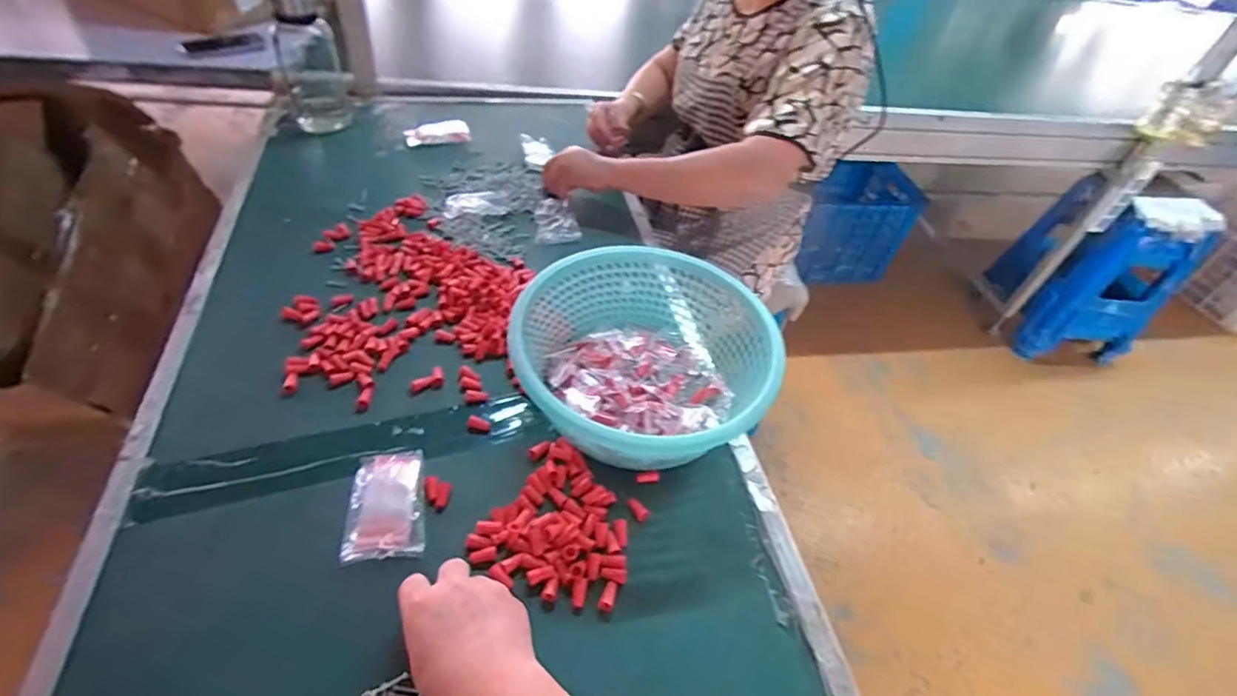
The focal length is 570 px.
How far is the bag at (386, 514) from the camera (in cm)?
51.7
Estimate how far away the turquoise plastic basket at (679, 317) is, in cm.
62.1
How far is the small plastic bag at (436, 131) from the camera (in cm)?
101.0
